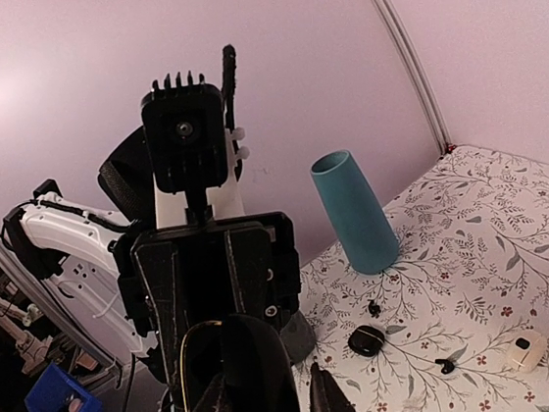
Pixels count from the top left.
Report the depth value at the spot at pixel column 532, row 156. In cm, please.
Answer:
around 54.0 centimetres
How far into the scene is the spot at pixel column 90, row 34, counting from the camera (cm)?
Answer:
around 52.0 centimetres
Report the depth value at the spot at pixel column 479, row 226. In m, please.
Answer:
around 0.508 metres
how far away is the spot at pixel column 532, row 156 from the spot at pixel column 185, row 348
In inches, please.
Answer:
around 28.6 inches
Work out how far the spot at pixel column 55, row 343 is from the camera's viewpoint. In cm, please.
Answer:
around 105.8 centimetres
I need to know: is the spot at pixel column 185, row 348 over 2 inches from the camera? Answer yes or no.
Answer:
yes
